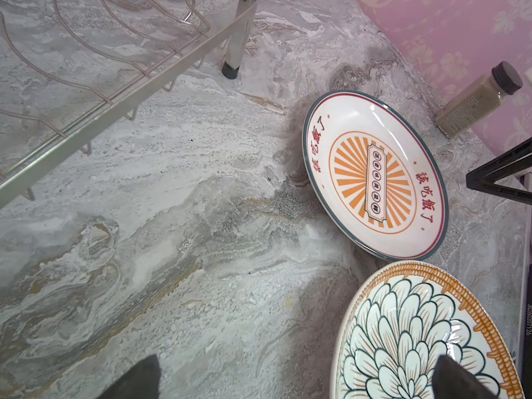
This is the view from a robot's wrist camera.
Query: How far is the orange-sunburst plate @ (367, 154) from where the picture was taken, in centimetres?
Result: 34.2 cm
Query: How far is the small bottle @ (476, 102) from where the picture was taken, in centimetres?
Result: 40.2 cm
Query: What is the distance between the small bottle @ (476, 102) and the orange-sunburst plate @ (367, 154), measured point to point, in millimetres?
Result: 198 mm
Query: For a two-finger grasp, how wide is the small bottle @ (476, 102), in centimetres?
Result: 4.7 cm
